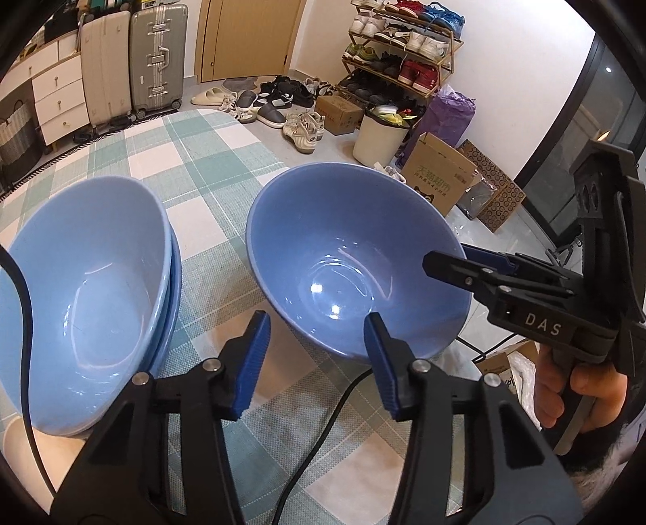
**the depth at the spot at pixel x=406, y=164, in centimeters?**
Looks like 133.9 centimeters.

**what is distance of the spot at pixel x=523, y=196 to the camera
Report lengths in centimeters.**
125.9 centimeters from the camera.

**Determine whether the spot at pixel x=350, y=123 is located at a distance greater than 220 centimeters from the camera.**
no

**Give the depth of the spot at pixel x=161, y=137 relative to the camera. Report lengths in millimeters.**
Its depth is about 378 millimeters.

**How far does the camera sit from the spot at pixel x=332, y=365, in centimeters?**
22.7 centimeters from the camera.

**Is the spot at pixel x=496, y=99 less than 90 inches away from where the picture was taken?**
yes

